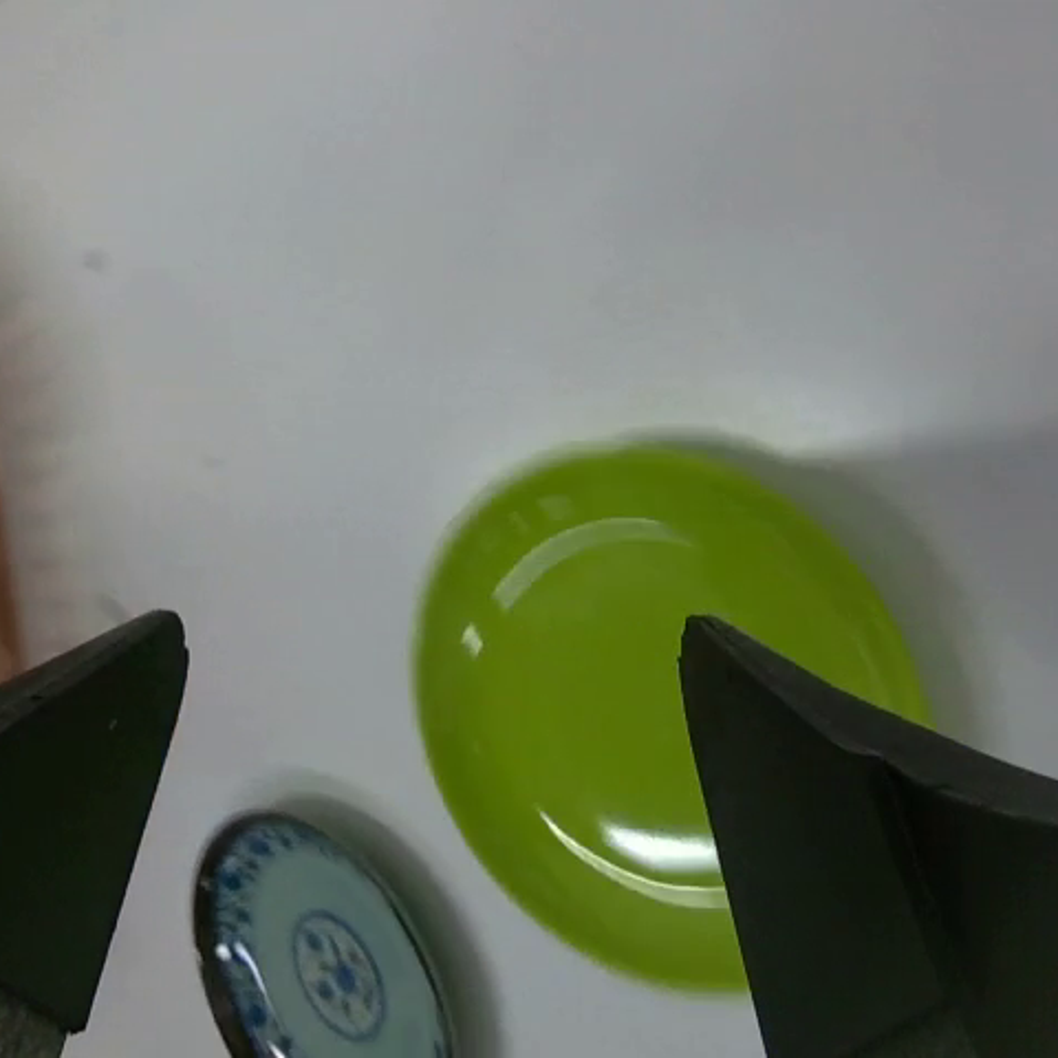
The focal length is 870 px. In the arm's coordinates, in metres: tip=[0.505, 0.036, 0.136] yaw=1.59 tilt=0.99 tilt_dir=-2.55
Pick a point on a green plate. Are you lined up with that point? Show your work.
Green plate: pixel (664, 706)
Going straight down, the gripper lands at: (686, 569)
Error right in the image: about -0.008 m
Error up in the image: about -0.039 m
Image right, in the arm's axes = (cos(yaw), sin(yaw)) = (cos(1.59), sin(1.59)) = (-0.019, 1.000)
Image up, in the arm's axes = (-sin(yaw), cos(yaw)) = (-1.000, -0.019)
Move = error right * image right + error up * image up = -0.008 * (-0.019, 1.000) + (-0.039) * (-1.000, -0.019) = (0.039, -0.007) m
Target = tip + move = (0.505, 0.036) + (0.039, -0.007) = (0.544, 0.029) m
Length of the move = sqrt(0.039^2 + (-0.007)^2) = 0.040 m
Lined up (within 0.02 m)? 0.040 >= 0.02, so no
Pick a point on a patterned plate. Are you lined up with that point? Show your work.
Patterned plate: pixel (316, 959)
Going straight down, the gripper lands at: (686, 569)
Error right in the image: about -0.164 m
Error up in the image: about -0.179 m
Image right, in the arm's axes = (cos(yaw), sin(yaw)) = (cos(1.59), sin(1.59)) = (-0.019, 1.000)
Image up, in the arm's axes = (-sin(yaw), cos(yaw)) = (-1.000, -0.019)
Move = error right * image right + error up * image up = -0.164 * (-0.019, 1.000) + (-0.179) * (-1.000, -0.019) = (0.182, -0.161) m
Target = tip + move = (0.505, 0.036) + (0.182, -0.161) = (0.687, -0.125) m
Length of the move = sqrt(0.182^2 + (-0.161)^2) = 0.243 m
Lined up (within 0.02 m)? 0.243 >= 0.02, so no
